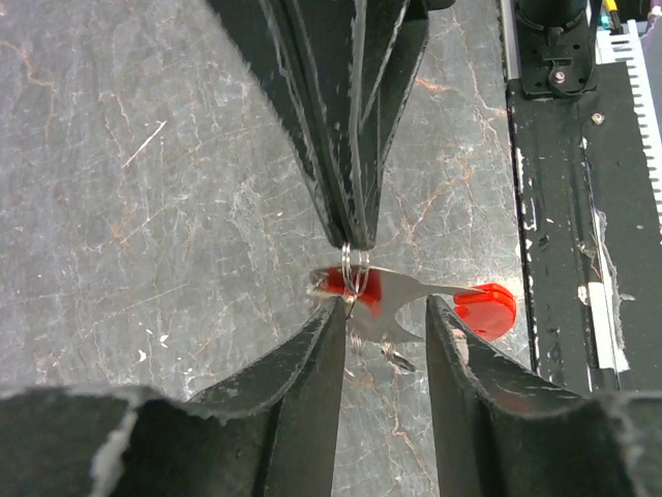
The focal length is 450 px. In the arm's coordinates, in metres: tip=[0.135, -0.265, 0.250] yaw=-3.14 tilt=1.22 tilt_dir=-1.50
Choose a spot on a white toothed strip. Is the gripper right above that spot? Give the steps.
White toothed strip: at (619, 47)
Spot straight below the gripper: (390, 312)
Gap right in the image: about 0.189 m
Gap up in the image: about 0.299 m
Image right, in the arm's axes = (cos(yaw), sin(yaw)) = (cos(-3.14), sin(-3.14)) = (-1.000, -0.002)
Image up, in the arm's axes = (-sin(yaw), cos(yaw)) = (0.002, -1.000)
Move = gap right * image right + gap up * image up = 0.189 * (-1.000, -0.002) + 0.299 * (0.002, -1.000) = (-0.188, -0.299) m
New position = tip + move = (0.135, -0.265) + (-0.188, -0.299) = (-0.053, -0.564) m
Distance to move = sqrt((-0.188)^2 + (-0.299)^2) = 0.353 m
Lined up (within 0.02 m)? 0.353 >= 0.02, so no
